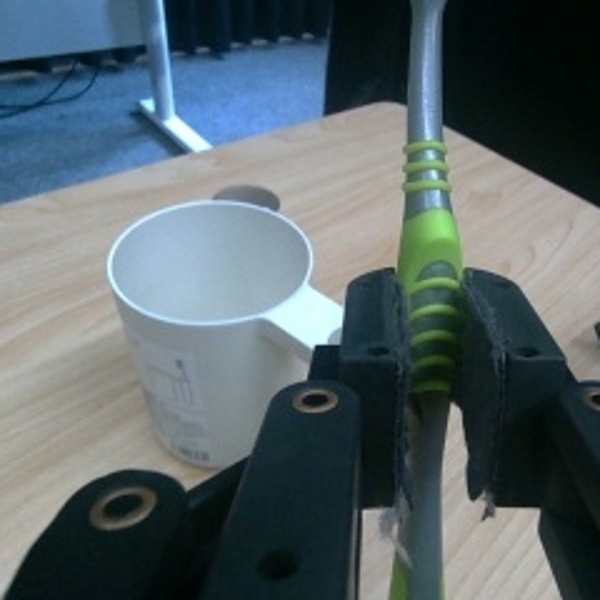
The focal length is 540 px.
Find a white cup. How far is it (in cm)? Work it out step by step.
Location: (258, 333)
Edges: (133, 357), (323, 296)
Size in the image = sqrt((323 - 133)**2 + (357 - 296)**2) = 200 px
Real size ~ 7.6 cm
Depth = focal length * real size / size in the image = 540 * 7.6 / 200 = 20.5 cm
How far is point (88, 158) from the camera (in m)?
1.618
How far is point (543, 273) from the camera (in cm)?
39.7
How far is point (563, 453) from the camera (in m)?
0.071
